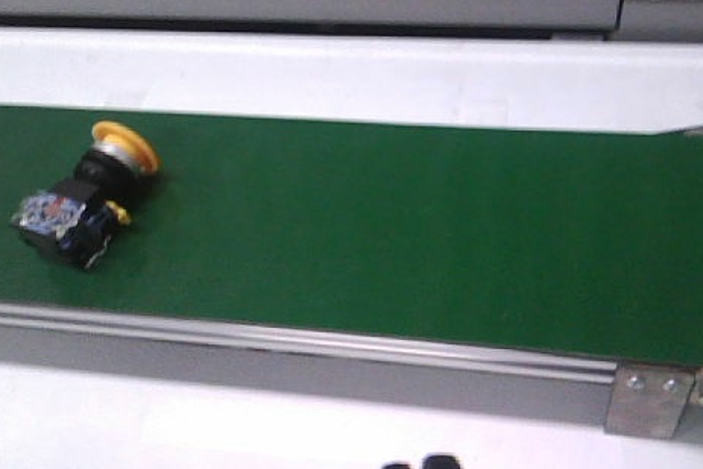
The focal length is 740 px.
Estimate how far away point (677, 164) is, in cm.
39.0
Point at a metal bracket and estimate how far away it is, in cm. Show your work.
Pixel: (650, 395)
Endpoints: (610, 397), (684, 405)
Size in the image = √((684 − 610)² + (405 − 397)²) = 74 px
True size ≈ 3.3 cm
Distance = focal length × true size / size in the image = 740 × 3.3 / 74 = 33.0 cm
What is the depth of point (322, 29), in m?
0.588
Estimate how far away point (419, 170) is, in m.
0.404
